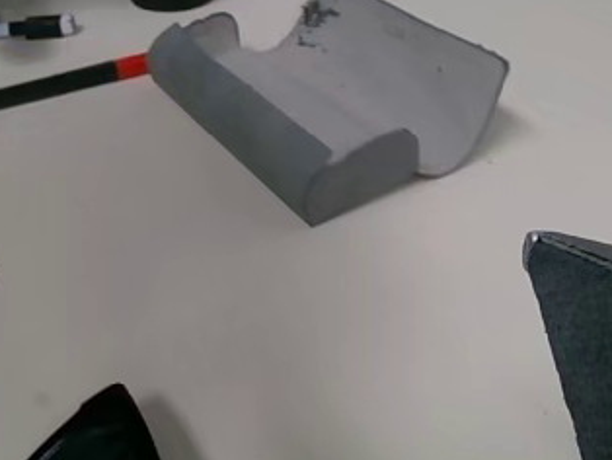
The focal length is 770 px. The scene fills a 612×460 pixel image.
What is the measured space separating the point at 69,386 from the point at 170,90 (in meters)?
0.19

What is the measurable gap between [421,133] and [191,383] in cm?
17.2

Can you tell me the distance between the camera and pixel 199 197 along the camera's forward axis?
0.33 meters

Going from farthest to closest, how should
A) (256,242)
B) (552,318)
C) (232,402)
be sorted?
(256,242)
(232,402)
(552,318)

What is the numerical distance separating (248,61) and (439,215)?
0.15 metres

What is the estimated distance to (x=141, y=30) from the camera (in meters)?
0.47

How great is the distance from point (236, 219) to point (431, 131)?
0.10 m

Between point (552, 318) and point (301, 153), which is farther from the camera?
point (301, 153)

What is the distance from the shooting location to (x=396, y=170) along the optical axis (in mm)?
329

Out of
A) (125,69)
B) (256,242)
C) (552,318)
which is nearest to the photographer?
(552,318)

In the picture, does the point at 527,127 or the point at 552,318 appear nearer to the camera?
the point at 552,318

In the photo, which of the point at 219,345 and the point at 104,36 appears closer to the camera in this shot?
the point at 219,345

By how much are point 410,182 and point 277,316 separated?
3.91 inches

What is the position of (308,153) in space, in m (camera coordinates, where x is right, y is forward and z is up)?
(0.001, 0.312, 0.031)

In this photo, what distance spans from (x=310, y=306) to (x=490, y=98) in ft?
0.45

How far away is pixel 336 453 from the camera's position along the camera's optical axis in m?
0.23

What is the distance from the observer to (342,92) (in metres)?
0.39

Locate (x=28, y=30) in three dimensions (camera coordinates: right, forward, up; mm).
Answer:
(-166, 444, 121)

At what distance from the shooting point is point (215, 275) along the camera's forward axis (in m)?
0.29

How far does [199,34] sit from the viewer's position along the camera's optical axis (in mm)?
401

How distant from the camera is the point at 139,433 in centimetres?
20.0

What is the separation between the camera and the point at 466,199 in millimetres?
330

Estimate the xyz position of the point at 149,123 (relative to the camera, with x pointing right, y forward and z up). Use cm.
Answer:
(-7.8, 37.8, 5.3)
